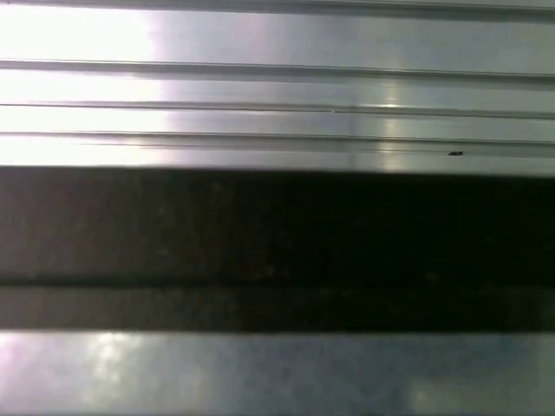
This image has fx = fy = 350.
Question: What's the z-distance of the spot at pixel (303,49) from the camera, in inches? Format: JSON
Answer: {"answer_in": 8}

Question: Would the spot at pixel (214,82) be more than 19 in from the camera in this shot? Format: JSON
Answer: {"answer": false}

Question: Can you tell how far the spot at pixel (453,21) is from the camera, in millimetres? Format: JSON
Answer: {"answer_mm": 200}

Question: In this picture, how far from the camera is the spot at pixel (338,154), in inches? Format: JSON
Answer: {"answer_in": 8}

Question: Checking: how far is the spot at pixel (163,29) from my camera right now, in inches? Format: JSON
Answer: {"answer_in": 8}

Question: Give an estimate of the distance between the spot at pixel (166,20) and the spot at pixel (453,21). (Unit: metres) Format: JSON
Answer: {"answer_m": 0.17}

